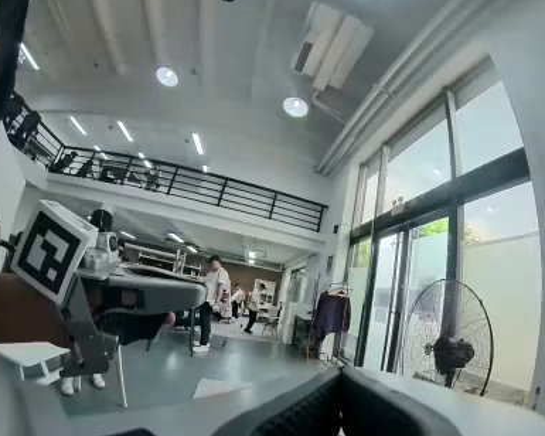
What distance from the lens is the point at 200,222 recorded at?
4960 millimetres

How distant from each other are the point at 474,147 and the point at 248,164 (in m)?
4.714

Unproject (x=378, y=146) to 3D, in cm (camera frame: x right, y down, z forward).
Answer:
(204.6, -154.0, 398.7)

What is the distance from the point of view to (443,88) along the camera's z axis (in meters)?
2.343

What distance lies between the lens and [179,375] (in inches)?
84.74

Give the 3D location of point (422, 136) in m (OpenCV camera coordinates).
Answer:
(2.183, -1.381, 2.749)

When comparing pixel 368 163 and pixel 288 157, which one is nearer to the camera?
pixel 368 163

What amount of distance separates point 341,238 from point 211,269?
8.201ft

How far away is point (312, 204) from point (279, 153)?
1.580m

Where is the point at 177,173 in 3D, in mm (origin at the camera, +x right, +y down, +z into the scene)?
(-2260, -1081, 5286)

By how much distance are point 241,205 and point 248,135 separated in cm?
199.6

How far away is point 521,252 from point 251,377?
3.313m

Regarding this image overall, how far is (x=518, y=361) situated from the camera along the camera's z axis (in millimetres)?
618

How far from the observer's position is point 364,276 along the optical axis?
10.805ft

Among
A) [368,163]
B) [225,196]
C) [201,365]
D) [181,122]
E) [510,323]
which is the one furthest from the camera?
[181,122]

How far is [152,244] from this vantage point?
718.0 cm

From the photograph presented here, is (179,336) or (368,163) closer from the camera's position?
(179,336)

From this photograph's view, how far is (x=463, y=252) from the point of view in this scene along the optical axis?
1.516 metres

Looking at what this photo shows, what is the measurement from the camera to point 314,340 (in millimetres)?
3620

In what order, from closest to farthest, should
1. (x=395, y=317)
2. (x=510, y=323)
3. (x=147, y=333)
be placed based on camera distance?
(x=147, y=333) < (x=510, y=323) < (x=395, y=317)

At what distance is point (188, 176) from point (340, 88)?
3.773 metres

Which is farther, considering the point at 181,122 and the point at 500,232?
the point at 181,122

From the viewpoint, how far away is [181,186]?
17.177 ft
